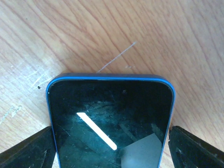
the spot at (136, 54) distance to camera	0.08 meters.
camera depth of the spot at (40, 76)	0.08 meters.
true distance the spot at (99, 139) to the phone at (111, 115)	0.02 meters.
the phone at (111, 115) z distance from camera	0.08 meters.
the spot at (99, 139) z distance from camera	0.09 meters.
